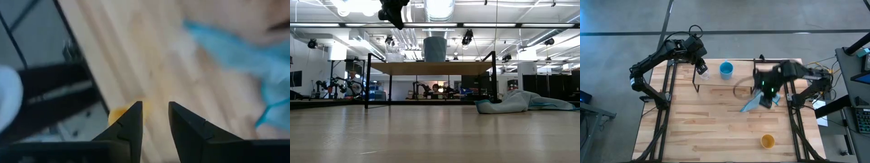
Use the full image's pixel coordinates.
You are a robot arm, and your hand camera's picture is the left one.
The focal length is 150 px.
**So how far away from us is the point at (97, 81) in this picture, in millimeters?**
~493 mm

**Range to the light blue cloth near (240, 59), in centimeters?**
~30.4 cm

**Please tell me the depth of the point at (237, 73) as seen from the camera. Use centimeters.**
~33.1 cm

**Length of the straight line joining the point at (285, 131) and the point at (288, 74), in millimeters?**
~135 mm

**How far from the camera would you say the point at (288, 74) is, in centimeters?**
~27.0 cm

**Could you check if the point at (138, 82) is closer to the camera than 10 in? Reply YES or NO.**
NO

